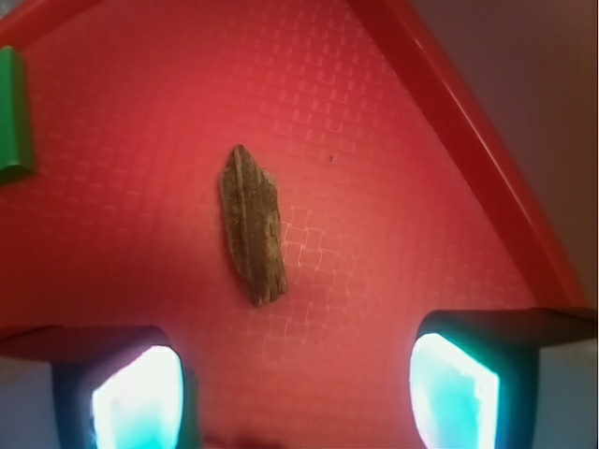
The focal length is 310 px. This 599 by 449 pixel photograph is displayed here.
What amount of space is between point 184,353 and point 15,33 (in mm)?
177

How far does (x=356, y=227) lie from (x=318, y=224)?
0.065 feet

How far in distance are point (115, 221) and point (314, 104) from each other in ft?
0.373

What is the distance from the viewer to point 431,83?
16.4 centimetres

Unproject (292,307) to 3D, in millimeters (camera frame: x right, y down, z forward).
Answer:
(4, 37, 148)

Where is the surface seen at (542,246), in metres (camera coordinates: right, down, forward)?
(0.142, 0.010, 0.160)

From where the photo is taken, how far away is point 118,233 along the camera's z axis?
0.138 m

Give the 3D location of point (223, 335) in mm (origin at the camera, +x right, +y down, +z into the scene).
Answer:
(-28, 49, 141)

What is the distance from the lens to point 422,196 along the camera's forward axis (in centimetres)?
16.5

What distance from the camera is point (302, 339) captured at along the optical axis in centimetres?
14.7

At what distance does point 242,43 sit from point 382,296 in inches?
5.87

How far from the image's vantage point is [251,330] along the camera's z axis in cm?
14.3

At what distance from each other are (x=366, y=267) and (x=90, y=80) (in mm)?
164

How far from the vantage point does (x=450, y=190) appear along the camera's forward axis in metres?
0.168

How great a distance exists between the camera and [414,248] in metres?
0.161

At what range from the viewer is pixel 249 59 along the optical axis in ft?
0.514

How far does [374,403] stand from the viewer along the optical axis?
14.9cm

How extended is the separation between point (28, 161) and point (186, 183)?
0.070m
